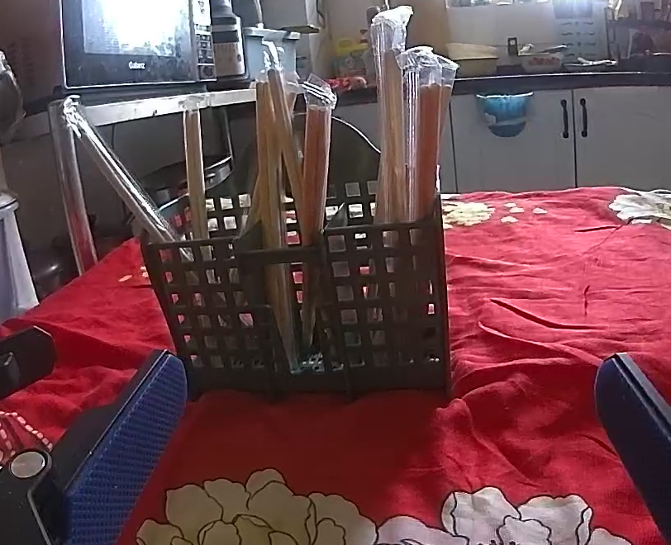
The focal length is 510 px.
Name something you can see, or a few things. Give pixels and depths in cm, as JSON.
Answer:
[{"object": "chopsticks", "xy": [404, 122], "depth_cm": 23.0}]

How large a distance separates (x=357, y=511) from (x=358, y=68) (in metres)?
2.002

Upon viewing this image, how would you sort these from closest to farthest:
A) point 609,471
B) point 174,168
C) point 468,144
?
point 609,471 < point 174,168 < point 468,144

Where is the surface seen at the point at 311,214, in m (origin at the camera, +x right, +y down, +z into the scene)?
(-0.012, -0.029, 0.253)

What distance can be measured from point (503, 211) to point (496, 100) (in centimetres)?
98.2

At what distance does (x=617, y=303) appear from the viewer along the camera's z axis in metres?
0.324

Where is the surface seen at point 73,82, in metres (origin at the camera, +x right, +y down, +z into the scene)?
(-0.377, -0.254, 0.609)

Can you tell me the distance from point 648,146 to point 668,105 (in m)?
0.161

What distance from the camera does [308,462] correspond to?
243mm

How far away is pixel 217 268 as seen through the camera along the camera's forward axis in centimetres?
28.5

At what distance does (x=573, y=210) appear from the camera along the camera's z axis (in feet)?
1.786

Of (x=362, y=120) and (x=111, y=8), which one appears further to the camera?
(x=362, y=120)

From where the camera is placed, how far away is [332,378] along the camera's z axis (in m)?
0.299

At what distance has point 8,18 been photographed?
1.906 ft

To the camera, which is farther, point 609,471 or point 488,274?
point 488,274

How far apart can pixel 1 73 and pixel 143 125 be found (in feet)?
2.796

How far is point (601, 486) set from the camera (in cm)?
18.8

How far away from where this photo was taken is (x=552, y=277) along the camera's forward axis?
0.392 m
